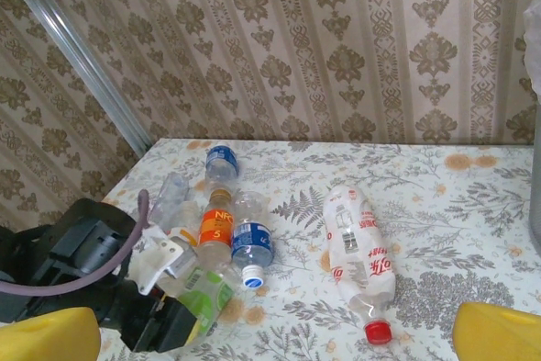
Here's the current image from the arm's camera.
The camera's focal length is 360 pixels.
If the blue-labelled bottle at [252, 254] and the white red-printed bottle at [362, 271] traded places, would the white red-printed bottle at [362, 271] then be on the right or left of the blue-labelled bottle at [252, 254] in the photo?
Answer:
left
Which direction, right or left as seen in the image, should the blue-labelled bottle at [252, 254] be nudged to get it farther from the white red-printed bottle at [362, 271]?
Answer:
left
